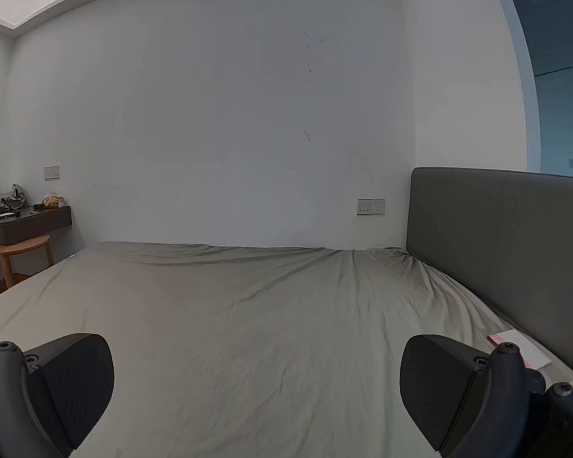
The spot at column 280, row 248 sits 1.49 m from the camera.
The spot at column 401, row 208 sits 1.49 m from the camera.
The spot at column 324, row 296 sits 0.94 m from the camera.
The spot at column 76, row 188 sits 1.35 m from the camera.
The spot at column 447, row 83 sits 1.01 m from the camera.
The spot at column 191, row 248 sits 1.41 m from the camera.
